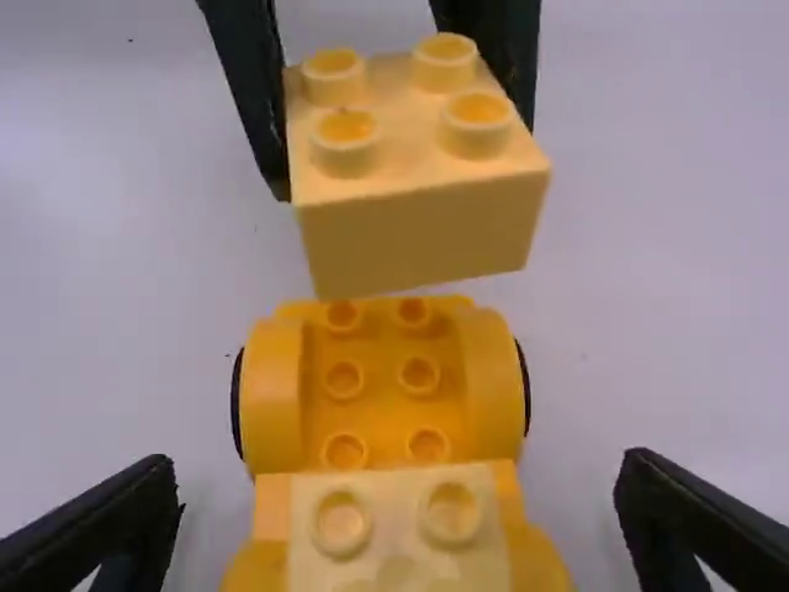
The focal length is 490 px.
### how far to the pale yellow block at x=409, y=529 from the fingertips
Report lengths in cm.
2.5 centimeters

